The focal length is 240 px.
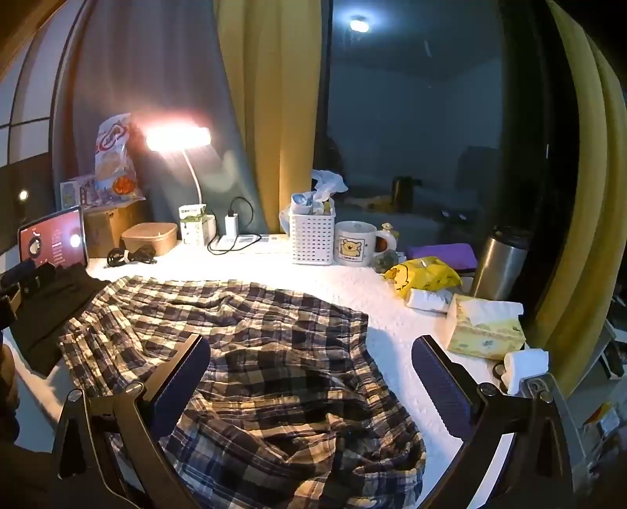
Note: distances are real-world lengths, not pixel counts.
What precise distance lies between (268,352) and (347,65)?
2.297 feet

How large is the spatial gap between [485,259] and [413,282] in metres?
0.136

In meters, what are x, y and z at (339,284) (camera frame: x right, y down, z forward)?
(0.056, 0.031, 0.463)

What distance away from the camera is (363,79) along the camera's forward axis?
0.496m

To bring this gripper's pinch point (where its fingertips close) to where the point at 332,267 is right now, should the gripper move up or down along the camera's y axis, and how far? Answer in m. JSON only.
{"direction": "up", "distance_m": 0.040}

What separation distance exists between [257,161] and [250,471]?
574 millimetres

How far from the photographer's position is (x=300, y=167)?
1.688 feet

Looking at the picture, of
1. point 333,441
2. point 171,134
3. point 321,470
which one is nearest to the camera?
point 321,470

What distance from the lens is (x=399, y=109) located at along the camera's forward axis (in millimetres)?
535

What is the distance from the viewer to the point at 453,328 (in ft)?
0.926

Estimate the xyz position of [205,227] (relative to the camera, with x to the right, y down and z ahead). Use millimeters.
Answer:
(-268, -105, 573)

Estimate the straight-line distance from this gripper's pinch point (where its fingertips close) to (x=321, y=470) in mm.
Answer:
116

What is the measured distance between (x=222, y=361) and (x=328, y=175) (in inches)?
18.83

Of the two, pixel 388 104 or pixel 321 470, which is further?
pixel 388 104

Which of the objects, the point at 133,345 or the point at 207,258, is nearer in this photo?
the point at 133,345

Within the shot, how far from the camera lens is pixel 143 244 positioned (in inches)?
20.19

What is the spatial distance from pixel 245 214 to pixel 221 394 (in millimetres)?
461

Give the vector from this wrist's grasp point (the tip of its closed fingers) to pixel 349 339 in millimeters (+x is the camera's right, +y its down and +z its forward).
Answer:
(49, 54, 171)

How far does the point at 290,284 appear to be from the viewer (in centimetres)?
46.4

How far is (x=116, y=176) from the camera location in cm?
48.2

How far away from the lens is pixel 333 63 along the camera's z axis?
48.1 cm

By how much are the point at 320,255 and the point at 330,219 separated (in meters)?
0.084

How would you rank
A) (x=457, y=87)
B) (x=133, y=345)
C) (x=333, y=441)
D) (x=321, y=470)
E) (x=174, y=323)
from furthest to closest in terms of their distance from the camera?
(x=457, y=87)
(x=174, y=323)
(x=133, y=345)
(x=333, y=441)
(x=321, y=470)

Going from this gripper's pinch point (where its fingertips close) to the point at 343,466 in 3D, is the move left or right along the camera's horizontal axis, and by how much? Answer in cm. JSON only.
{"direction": "right", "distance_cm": 2.4}

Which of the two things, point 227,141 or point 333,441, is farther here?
point 227,141

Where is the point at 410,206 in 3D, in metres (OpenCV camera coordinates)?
(0.299, -0.187, 0.661)

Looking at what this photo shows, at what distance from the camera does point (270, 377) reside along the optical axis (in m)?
0.238
